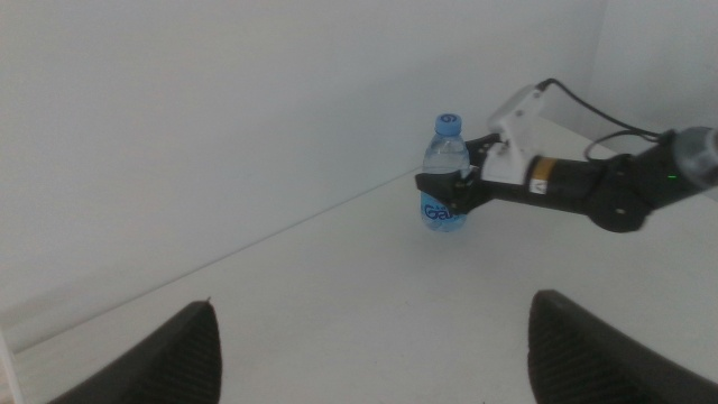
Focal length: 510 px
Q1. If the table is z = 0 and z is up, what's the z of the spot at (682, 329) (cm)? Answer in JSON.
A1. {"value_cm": 0.0}

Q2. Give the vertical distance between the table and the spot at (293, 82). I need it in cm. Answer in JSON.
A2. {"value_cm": 21.5}

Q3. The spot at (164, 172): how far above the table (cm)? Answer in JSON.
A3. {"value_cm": 16.3}

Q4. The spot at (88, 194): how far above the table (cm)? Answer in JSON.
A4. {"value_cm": 17.1}

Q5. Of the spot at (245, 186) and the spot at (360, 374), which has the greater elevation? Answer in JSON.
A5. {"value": "spot at (245, 186)"}

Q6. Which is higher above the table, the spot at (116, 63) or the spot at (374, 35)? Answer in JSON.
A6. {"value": "spot at (116, 63)"}

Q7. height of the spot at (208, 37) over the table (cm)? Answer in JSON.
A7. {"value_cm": 29.7}

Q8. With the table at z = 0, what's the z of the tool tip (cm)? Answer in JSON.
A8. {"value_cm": 38.7}

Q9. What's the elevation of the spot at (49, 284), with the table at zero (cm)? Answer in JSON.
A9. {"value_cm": 7.9}

